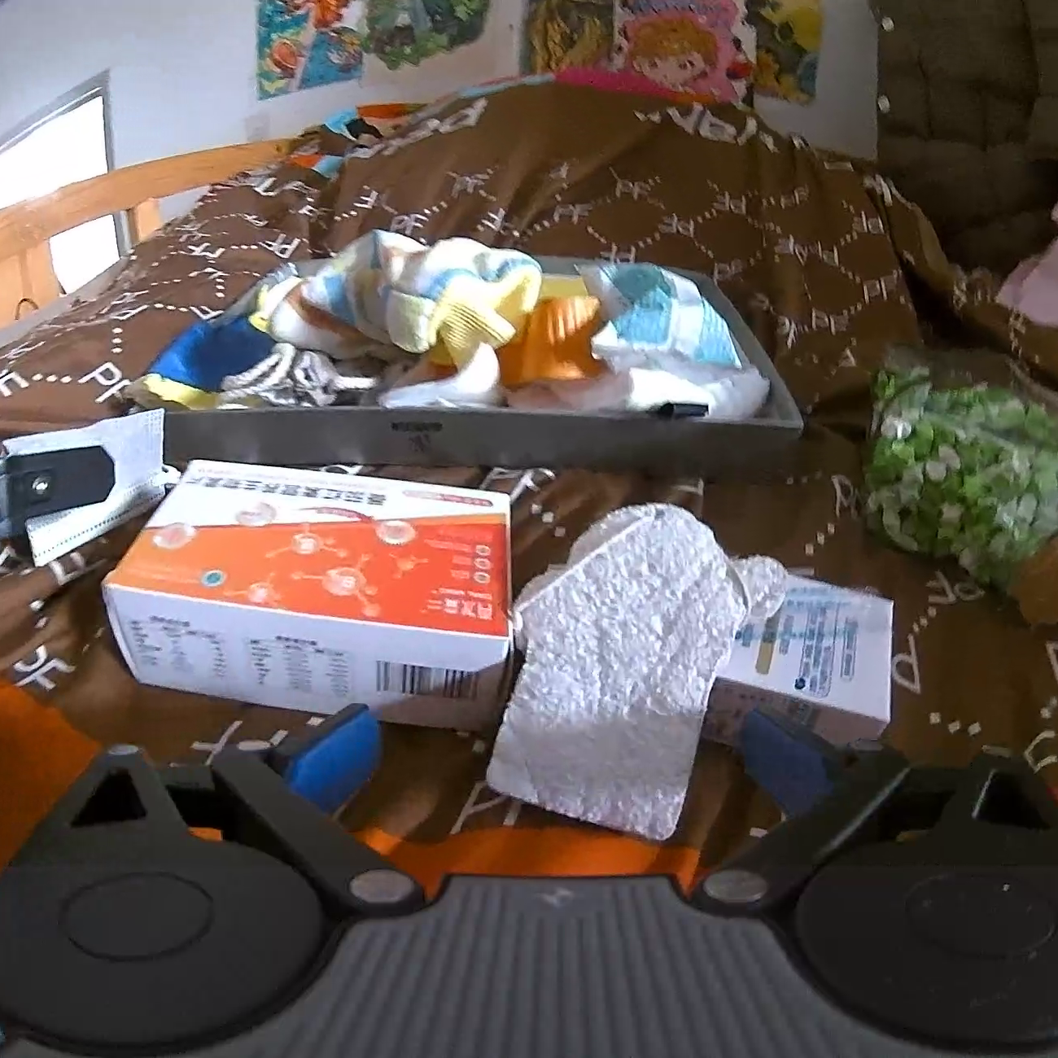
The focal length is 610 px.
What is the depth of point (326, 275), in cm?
26.3
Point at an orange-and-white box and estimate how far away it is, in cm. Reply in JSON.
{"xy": [316, 587], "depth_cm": 16.1}
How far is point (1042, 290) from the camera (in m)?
0.35
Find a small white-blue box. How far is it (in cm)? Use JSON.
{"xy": [811, 651], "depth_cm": 17.1}
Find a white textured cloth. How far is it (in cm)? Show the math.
Pixel: (618, 666)
Endpoints: (512, 614), (708, 706)
Size in pixels = sqrt((708 - 512)^2 + (706 - 614)^2) = 217 px
Physical size ≈ 6.0 cm
Distance from the camera = focal length * physical size / size in pixels = 610 * 6.0 / 217 = 16.9 cm
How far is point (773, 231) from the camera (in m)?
0.42
